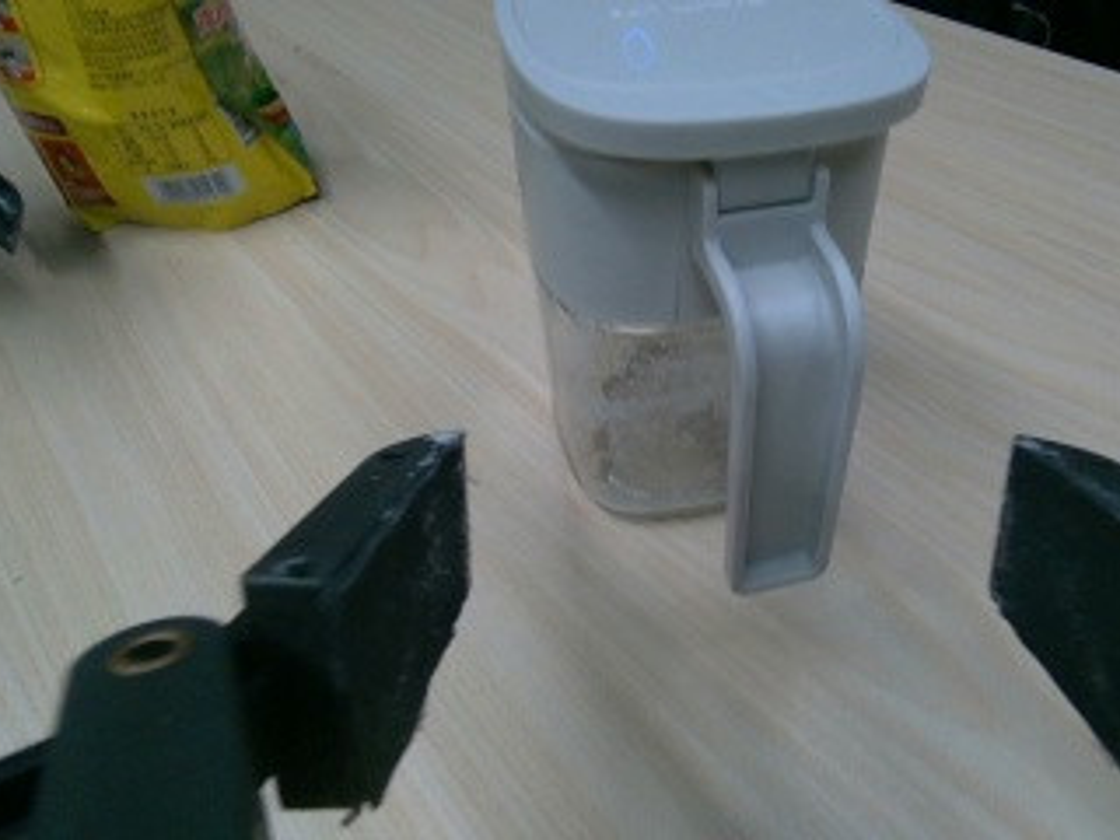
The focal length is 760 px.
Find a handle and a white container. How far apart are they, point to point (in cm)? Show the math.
Handle: pixel (775, 264), depth ≈ 13.1 cm
White container: pixel (705, 110), depth ≈ 11.6 cm
Offset across the image ≈ 2.4 cm
Depth offset = 13.1 - 11.6 = 1.5 cm
Distance = √(offset across the image² + depth offset²) = √(2.4² + 1.5²) = 2.8 cm
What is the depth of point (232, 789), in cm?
4.7
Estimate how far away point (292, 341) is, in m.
0.253
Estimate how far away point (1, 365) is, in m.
0.246
